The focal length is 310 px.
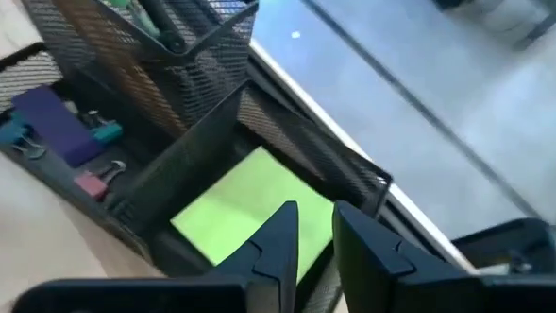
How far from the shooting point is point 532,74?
2114 millimetres

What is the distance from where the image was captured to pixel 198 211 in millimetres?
190

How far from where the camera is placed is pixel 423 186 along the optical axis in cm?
132.8

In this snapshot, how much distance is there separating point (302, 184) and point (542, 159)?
209.0cm

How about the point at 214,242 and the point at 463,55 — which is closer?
the point at 214,242

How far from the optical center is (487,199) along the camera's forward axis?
1.40 metres

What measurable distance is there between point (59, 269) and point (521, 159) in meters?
2.07

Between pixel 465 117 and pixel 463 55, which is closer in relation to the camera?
pixel 465 117

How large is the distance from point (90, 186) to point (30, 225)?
32mm

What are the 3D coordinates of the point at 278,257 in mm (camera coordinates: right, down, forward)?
(0, 22, 66)

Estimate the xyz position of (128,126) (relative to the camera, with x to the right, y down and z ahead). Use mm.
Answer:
(-96, -19, 204)

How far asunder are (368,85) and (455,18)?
1.25m

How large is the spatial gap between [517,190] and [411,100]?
705 millimetres

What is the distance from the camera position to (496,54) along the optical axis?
2.10 m

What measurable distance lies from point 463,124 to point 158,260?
1.82 meters

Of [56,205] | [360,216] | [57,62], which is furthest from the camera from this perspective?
[57,62]

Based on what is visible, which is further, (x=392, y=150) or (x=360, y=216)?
(x=392, y=150)

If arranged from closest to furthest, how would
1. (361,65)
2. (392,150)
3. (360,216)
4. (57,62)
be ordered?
(360,216)
(57,62)
(392,150)
(361,65)

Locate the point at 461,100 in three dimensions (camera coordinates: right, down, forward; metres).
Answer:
(1.057, -0.321, 1.727)

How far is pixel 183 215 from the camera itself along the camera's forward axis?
0.612 ft

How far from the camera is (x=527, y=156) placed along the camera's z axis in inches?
65.12

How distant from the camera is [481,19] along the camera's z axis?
230.1cm

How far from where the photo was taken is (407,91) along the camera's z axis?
161.9cm
